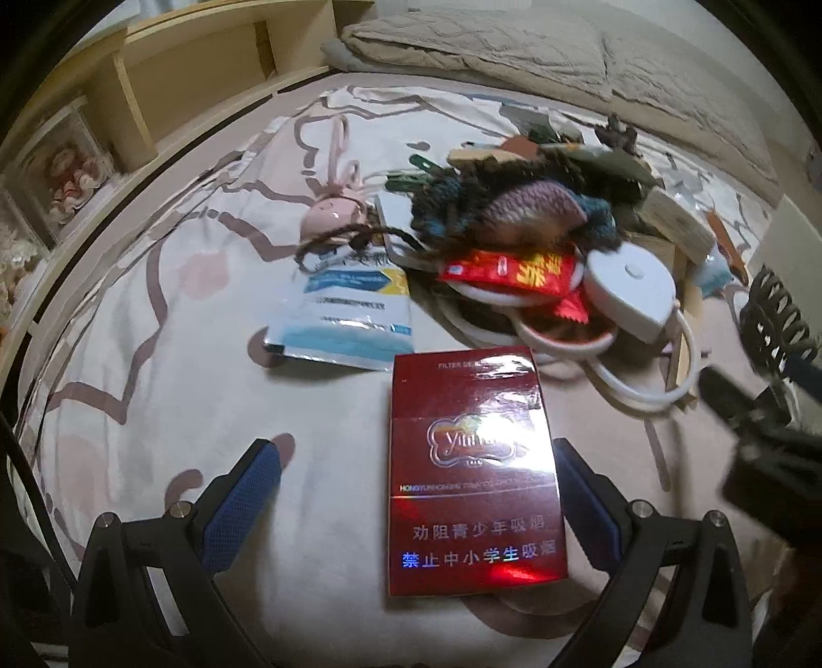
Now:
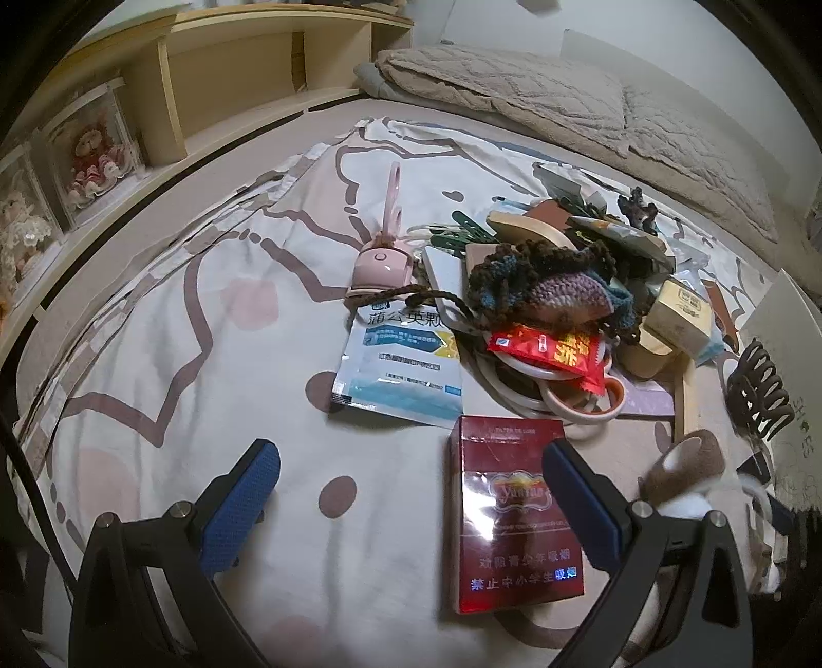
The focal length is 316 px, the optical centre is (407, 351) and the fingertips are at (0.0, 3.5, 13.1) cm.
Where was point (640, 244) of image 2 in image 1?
[617, 161]
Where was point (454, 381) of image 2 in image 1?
[403, 319]
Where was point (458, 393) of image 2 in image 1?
[407, 332]
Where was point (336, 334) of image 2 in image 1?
[281, 288]
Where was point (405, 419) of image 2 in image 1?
[345, 365]
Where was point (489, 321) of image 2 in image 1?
[439, 249]
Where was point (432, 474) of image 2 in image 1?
[375, 426]
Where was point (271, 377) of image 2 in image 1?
[217, 339]
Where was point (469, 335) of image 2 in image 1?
[423, 272]
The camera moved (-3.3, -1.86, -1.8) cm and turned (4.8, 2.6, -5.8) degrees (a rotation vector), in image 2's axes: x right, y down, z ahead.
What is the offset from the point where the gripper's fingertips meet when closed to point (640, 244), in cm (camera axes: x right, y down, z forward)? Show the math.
Match in image 1: (617, 161)
Lens distortion: noticeable, but triangulation still works here
Corrected for the turn = (617, 161) rotated by (-4.8, -2.6, 5.8) degrees = (604, 220)
Disparity in x = 604 − 640 = -36 px
Pixels from centre = 604 − 407 = 197 px
Depth = (focal length × move right − pixels from centre × move ahead) / disparity = (316 × (-3.3) − 197 × (-1.8)) / (-36) = (-1042.8 − (-354.6)) / (-36) = -688.2 / (-36) = 19.1 cm
Right of the camera ≈ 18.7 cm
Down from the camera ≈ -8.6 cm
Offset = (right, down, depth) − fingertips = (18.7, -8.6, 19.1) − (0.0, 3.5, 13.1) = (18.7, -12.1, 6.0) cm
Between the fingers? no
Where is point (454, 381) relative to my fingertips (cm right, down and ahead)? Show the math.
Match in image 1: (403, 319)
Lens distortion: small
Corrected for the turn = (403, 319) rotated by (-4.8, -2.6, 5.8) degrees = (391, 345)
Disparity in x = 391 − 454 = -63 px
Pixels from centre = 391 − 407 = -16 px
Depth = (focal length × move right − pixels from centre × move ahead) / disparity = (316 × (-3.3) − (-16) × (-1.8)) / (-63) = (-1042.8 − 28.8) / (-63) = -1071.6 / (-63) = 17.0 cm
Right of the camera = (x − centre x) × depth / focal length = (454 − 407) × 17.0 / 316 = 2.5 cm
Down from the camera = (y − centre y) × depth / focal length = (381 − 351) × 17.0 / 316 = 1.6 cm
Offset = (right, down, depth) − fingertips = (2.5, 1.6, 17.0) − (0.0, 3.5, 13.1) = (2.5, -1.9, 3.9) cm
Between the fingers? no
